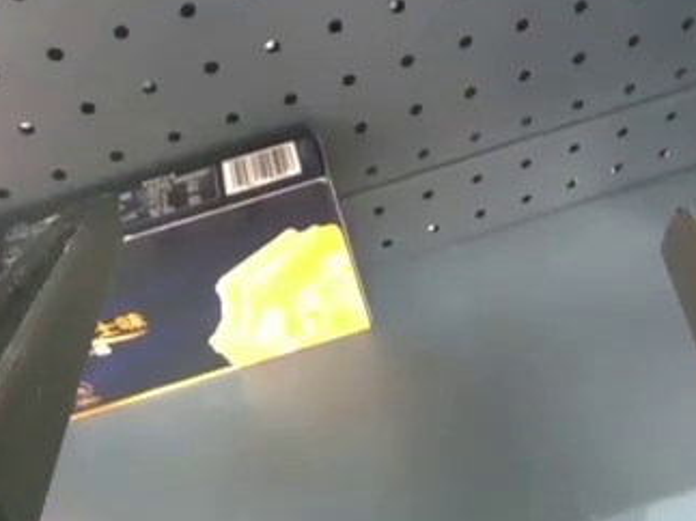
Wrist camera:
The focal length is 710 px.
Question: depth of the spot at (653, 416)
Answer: around 297 mm

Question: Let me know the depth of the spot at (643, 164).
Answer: around 365 mm

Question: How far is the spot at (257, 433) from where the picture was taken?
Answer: around 325 mm

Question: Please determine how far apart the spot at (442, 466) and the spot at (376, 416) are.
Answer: around 38 mm

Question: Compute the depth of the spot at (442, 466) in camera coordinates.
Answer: around 300 mm

